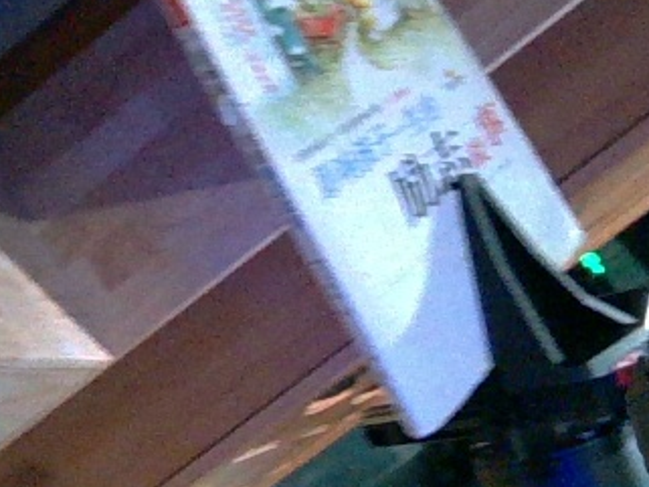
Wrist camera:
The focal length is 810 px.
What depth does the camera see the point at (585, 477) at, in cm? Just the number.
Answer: 30.5
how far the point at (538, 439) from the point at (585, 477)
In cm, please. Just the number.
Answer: 2.2
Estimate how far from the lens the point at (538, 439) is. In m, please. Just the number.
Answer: 0.303
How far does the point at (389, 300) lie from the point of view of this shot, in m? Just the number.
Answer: 0.265
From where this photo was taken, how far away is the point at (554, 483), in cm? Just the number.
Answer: 30.7
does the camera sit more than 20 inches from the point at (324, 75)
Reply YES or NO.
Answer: NO.
